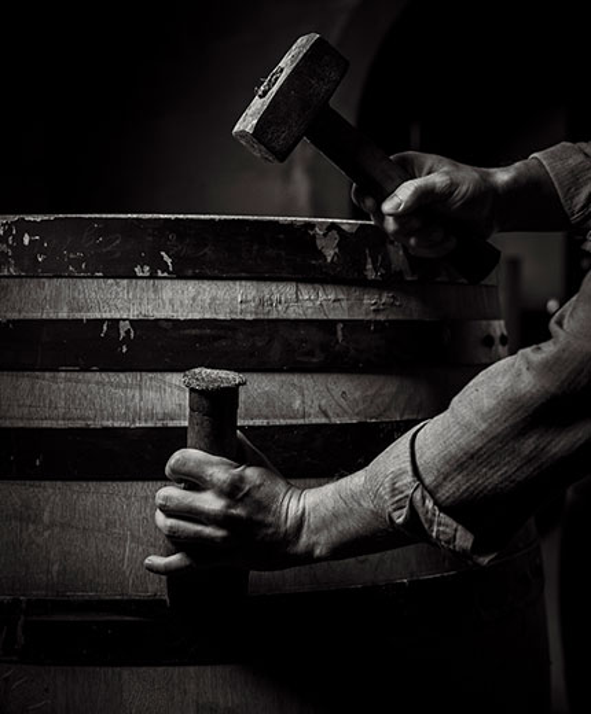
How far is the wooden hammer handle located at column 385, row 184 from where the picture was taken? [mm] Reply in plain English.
That's 1207mm.
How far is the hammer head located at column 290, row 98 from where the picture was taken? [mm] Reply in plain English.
That's 1175mm.
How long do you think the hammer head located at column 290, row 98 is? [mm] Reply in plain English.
close to 104mm
